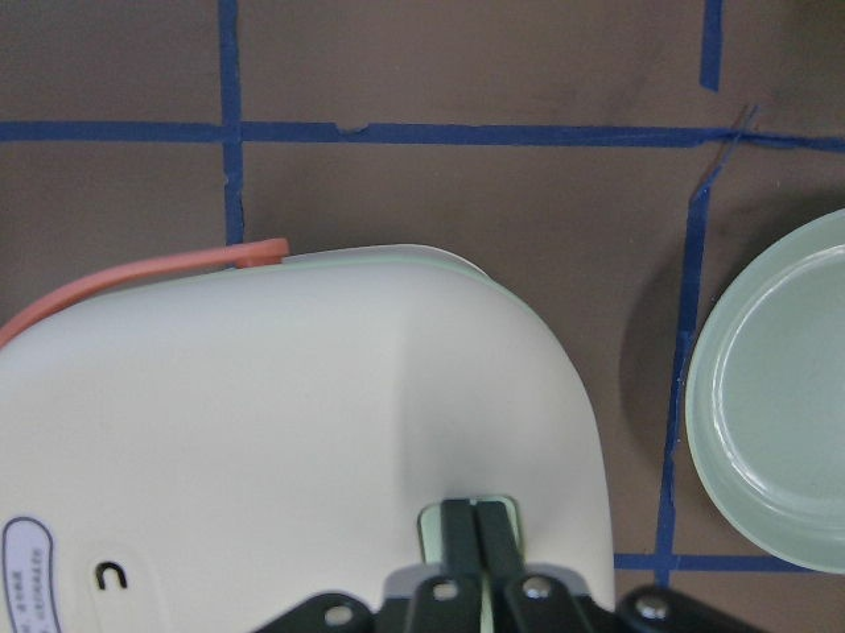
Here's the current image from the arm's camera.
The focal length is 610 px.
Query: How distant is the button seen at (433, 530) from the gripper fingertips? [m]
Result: My estimate: 0.01 m.
